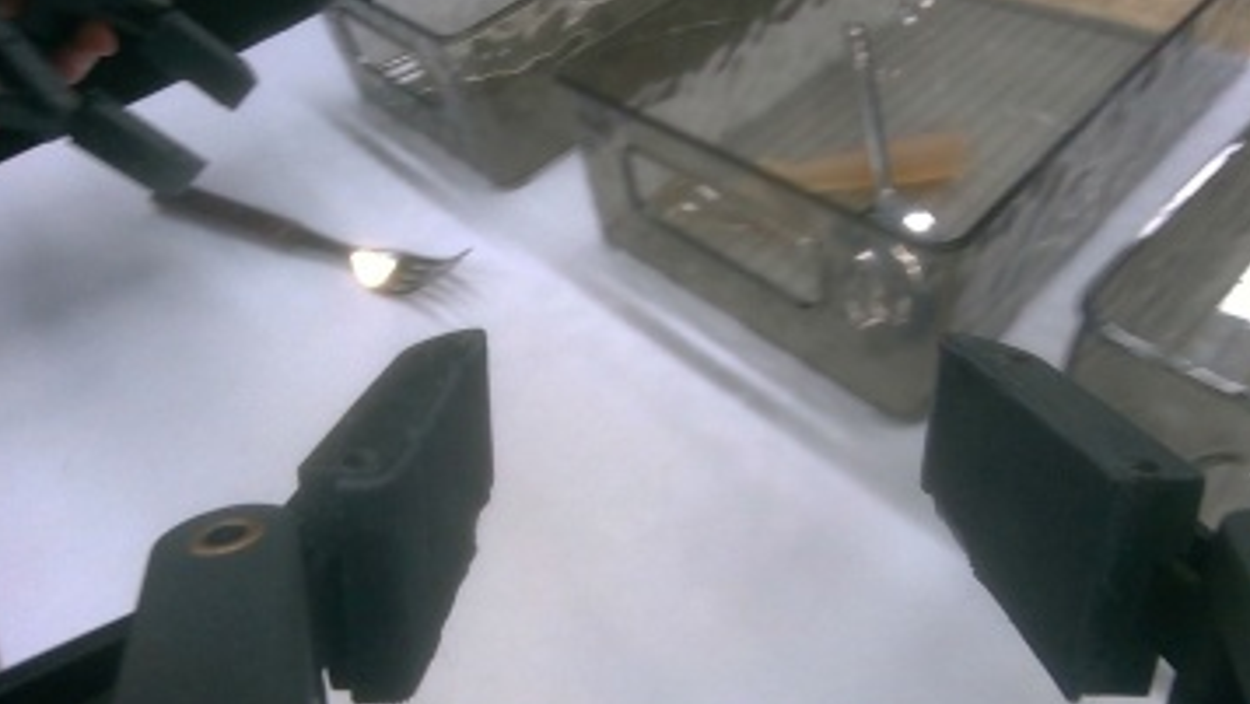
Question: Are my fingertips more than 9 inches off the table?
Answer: No

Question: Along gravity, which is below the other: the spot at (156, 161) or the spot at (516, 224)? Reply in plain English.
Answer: Of the spot at (156, 161) and the spot at (516, 224), the spot at (516, 224) is lower.

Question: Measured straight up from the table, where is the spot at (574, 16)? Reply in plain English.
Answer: Relative to the table, the height of the spot at (574, 16) is 2.3 inches.

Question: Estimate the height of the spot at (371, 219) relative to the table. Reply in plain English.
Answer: Measured up from the table, the spot at (371, 219) is at 0.0 inches.

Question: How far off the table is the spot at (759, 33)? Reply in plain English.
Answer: The spot at (759, 33) is 1.6 inches above the table.

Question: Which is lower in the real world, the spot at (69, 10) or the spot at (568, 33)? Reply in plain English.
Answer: The one that's lower is the spot at (568, 33).

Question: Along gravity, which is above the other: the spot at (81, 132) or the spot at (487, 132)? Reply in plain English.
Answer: The one that's higher is the spot at (81, 132).

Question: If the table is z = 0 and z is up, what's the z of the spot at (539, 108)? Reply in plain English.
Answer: Relative to the table, the height of the spot at (539, 108) is 1.1 inches.

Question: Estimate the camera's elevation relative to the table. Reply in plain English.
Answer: The lens's height over the table is 8.2 inches.

